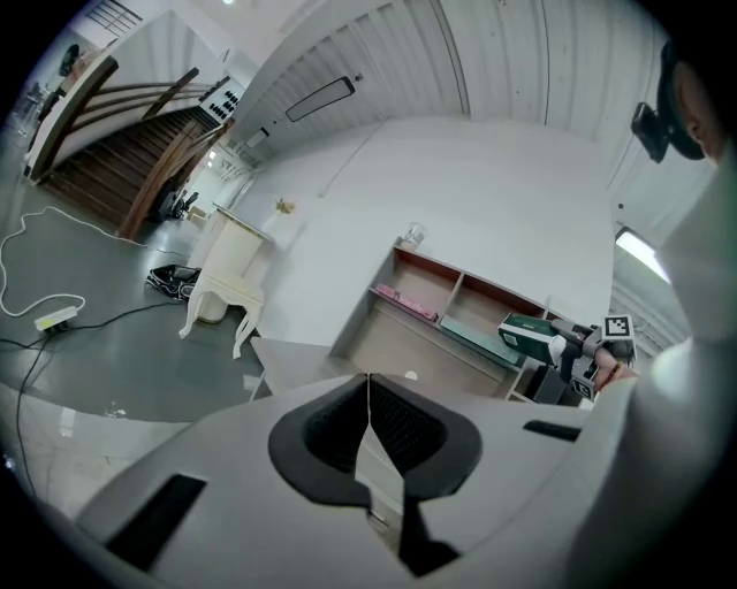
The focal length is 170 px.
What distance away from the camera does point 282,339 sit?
40.96 inches

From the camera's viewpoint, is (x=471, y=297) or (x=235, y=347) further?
(x=235, y=347)

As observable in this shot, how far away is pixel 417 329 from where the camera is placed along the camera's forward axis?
0.71m

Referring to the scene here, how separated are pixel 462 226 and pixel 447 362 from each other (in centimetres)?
63.2

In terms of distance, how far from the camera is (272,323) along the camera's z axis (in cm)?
113.9

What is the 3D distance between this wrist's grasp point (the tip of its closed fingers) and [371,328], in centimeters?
69.9

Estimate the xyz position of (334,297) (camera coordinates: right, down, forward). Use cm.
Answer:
(-18.0, 3.1, 95.8)

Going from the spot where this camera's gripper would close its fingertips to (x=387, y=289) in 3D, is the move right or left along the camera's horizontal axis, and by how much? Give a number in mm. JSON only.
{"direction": "right", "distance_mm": 69}

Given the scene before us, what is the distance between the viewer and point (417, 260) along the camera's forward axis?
71.9 cm

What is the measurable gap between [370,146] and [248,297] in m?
1.66

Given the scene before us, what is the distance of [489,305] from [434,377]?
0.36 meters

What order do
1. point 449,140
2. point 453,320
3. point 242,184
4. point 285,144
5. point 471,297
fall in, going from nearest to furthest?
point 453,320, point 471,297, point 449,140, point 285,144, point 242,184

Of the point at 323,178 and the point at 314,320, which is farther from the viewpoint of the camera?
the point at 323,178

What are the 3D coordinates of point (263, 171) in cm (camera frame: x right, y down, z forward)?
(-226.7, -263.0, 302.5)

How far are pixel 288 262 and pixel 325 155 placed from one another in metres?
1.48

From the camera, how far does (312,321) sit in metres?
0.97

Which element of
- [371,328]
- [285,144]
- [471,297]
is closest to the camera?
[471,297]

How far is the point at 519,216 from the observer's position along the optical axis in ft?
2.08

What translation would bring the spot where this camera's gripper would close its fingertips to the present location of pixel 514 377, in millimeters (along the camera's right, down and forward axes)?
(443, 211, 297)

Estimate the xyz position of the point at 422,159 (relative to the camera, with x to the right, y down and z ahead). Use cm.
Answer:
(38.9, -93.8, 102.3)

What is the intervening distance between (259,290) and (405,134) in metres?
1.77

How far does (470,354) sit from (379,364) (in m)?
0.38

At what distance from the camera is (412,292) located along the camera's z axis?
0.76 m

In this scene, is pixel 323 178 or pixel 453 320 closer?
pixel 453 320

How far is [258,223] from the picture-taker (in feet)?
6.22

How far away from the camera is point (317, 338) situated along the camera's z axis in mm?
921

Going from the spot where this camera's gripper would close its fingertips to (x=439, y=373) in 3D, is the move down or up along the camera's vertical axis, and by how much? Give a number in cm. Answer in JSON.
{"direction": "down", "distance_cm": 26.4}
